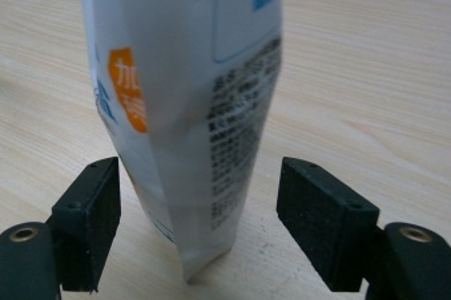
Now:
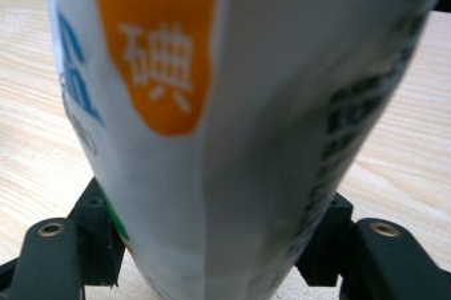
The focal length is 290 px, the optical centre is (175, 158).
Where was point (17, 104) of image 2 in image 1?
[45, 72]
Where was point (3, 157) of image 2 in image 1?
[38, 119]
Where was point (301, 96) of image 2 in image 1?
moved
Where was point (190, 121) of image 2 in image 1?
moved
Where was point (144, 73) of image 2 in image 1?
moved
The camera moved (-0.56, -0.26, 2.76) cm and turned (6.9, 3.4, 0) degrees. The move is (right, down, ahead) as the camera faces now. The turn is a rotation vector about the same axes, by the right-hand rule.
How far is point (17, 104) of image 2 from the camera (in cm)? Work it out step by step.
Same point in image 1: (45, 72)
Lens distortion: small
Corrected for the turn = (45, 72) rotated by (-6.9, -3.4, 0) degrees = (28, 107)
Shift in x = 28 - 17 = 11 px
Pixels from centre = 28 - 175 = -147 px
Depth = (focal length · move right - pixels from centre · move ahead) / shift = (290 · (-0.56) - (-147) · 2.76) / 11 = (-162.4 - (-405.72)) / 11 = 243.32 / 11 = 22.1 cm
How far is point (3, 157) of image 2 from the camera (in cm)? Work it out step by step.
Same point in image 1: (38, 119)
Lens distortion: small
Corrected for the turn = (38, 119) rotated by (-6.9, -3.4, 0) degrees = (18, 154)
Shift in x = 18 - 3 = 15 px
Pixels from centre = 18 - 175 = -157 px
Depth = (focal length · move right - pixels from centre · move ahead) / shift = (290 · (-0.56) - (-157) · 2.76) / 15 = (-162.4 - (-433.32)) / 15 = 270.92 / 15 = 18.1 cm
